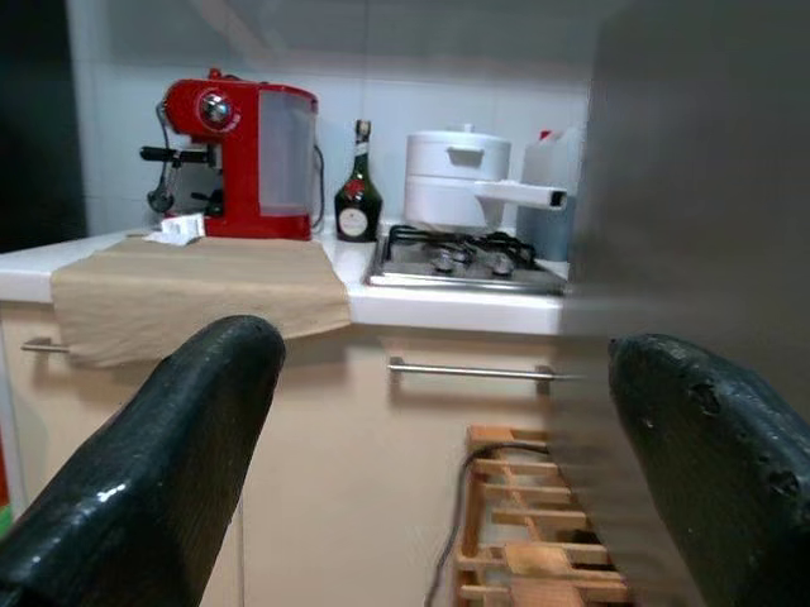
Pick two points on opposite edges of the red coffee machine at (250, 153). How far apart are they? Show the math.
Physical size ~ 30.8 cm
Edge pixels: (142, 148), (314, 157)
Apparent size = sqrt((314 - 142)**2 + (157 - 148)**2) = 172 px
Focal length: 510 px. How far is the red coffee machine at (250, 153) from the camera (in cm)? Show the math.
Depth = focal length * physical size / apparent size = 510 * 30.8 / 172 = 91.3 cm
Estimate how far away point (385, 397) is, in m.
0.624
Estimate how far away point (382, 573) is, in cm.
68.0
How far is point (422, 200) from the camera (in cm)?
89.3
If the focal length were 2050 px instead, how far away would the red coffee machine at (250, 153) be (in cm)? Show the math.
Depth = focal length * physical size / apparent size = 2050 * 30.8 / 172 = 367.1 cm
